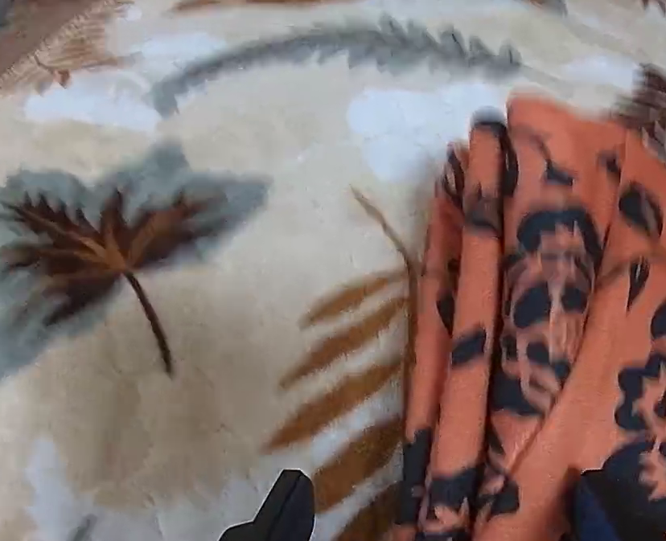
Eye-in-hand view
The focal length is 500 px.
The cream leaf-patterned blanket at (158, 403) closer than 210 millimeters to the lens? yes
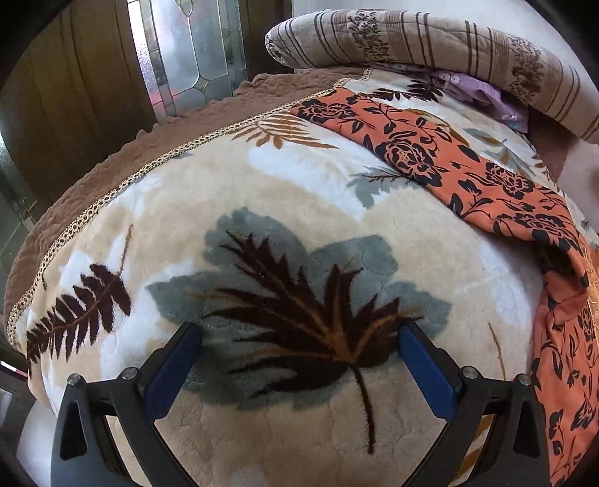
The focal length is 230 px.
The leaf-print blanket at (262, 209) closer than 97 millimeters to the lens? no
